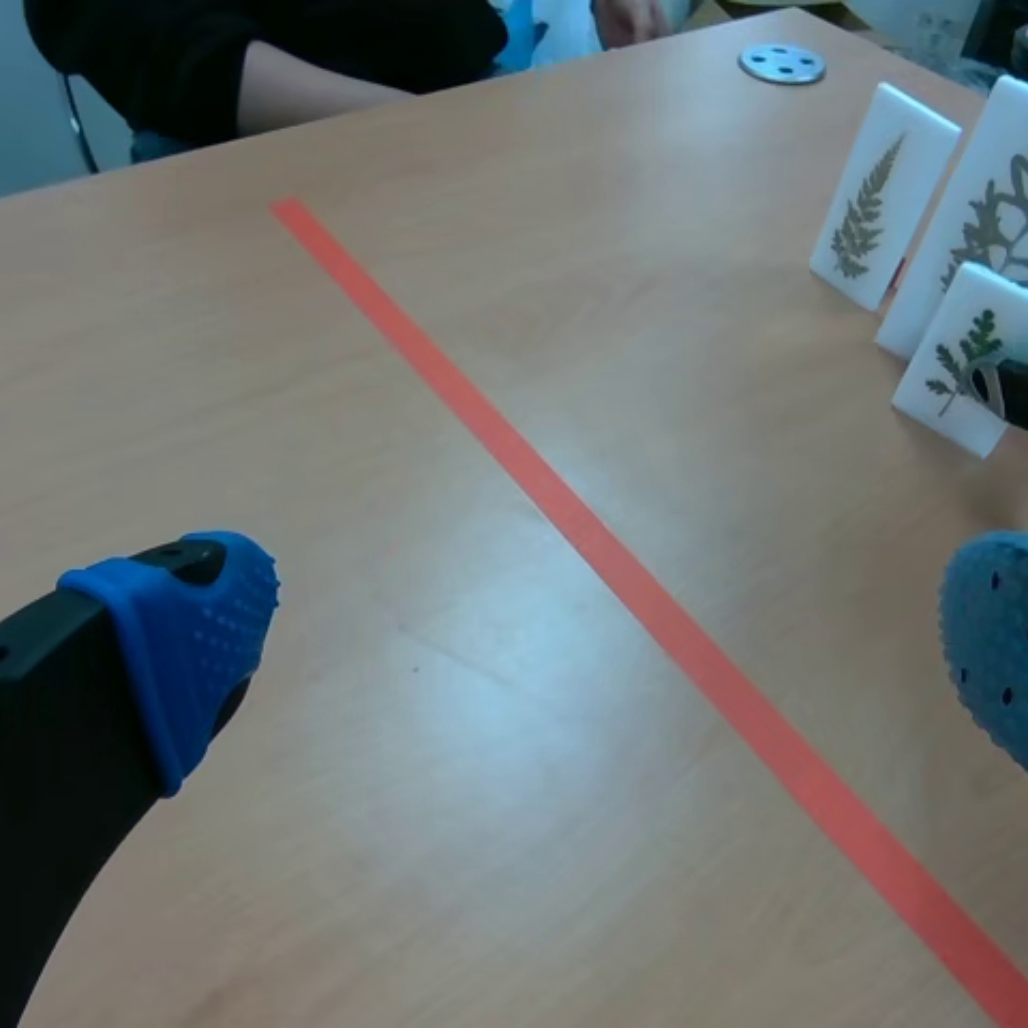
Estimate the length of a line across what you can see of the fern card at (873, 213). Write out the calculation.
Physical span ≈ 11.1 cm
Edge pixels: (841, 291), (920, 104)
Span in pixels = √((920 − 841)² + (291 − 104)²) = 203 px
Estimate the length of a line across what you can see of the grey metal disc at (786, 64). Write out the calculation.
Physical span ≈ 7.9 cm
Edge pixels: (739, 64), (825, 64)
Span in pixels = 825 − 739 = 86 px
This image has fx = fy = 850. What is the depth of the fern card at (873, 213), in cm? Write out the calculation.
Depth = focal length × physical span / span in pixels = 850 × 11.1 / 203 = 46.5 cm
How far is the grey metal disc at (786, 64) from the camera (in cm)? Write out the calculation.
Depth = focal length × physical span / span in pixels = 850 × 7.9 / 86 = 78.1 cm
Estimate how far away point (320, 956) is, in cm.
27.1
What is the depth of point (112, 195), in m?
0.543
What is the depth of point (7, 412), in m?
0.415
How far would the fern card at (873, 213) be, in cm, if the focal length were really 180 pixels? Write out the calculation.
Depth = focal length × physical span / span in pixels = 180 × 11.1 / 203 = 9.8 cm
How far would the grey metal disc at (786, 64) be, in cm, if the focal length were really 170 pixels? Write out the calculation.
Depth = focal length × physical span / span in pixels = 170 × 7.9 / 86 = 15.6 cm
